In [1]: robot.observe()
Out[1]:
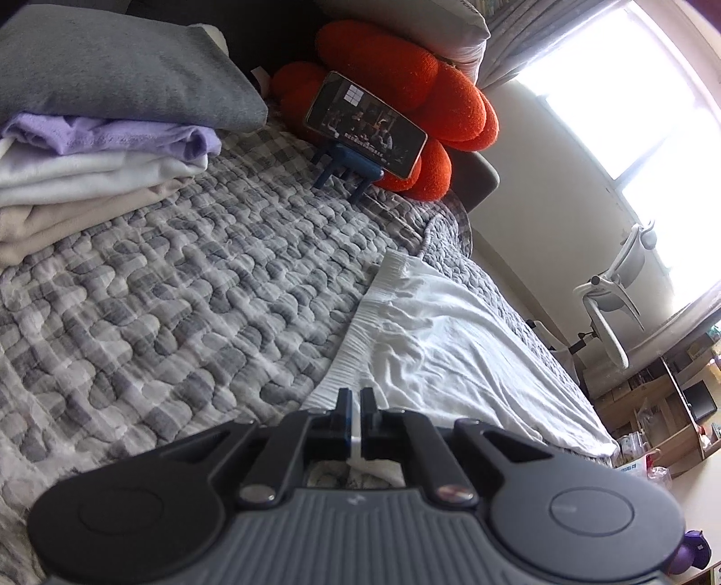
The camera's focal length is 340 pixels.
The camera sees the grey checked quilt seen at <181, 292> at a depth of 192 millimetres.
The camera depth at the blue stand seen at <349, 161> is 353 millimetres.
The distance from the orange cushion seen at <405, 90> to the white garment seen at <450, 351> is 350 millimetres.
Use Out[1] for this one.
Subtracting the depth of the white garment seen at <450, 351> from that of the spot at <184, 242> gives -84 millimetres.
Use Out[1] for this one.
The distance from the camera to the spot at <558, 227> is 1852 millimetres.
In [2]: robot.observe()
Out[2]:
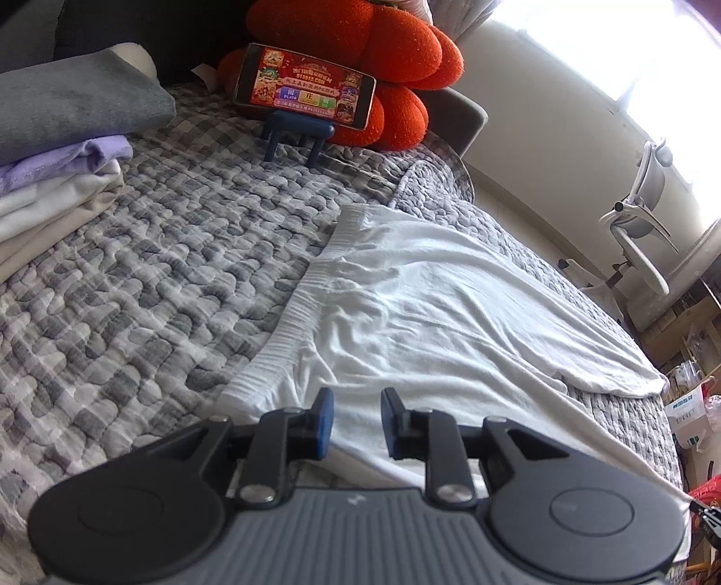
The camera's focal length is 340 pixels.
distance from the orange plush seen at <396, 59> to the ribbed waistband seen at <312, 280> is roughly 344 millimetres
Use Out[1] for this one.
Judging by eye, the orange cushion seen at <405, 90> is 380 millimetres from the camera.
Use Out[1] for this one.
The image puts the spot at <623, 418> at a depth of 1814 millimetres.
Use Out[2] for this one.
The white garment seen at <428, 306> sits 252 millimetres from the camera.
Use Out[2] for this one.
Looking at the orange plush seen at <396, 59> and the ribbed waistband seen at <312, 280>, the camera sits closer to the ribbed waistband.
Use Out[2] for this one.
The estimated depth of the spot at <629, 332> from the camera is 1703 millimetres.
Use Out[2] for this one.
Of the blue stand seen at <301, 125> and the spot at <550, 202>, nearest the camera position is the blue stand seen at <301, 125>.
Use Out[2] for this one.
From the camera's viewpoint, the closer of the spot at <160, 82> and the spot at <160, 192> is the spot at <160, 192>.
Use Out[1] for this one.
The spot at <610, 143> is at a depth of 1482 millimetres.
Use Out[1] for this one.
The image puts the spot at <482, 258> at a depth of 2100 millimetres.
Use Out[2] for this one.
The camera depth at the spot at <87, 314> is 160 millimetres.
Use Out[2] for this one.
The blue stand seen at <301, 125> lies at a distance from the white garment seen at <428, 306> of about 237 millimetres.
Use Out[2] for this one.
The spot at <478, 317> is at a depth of 269 millimetres.
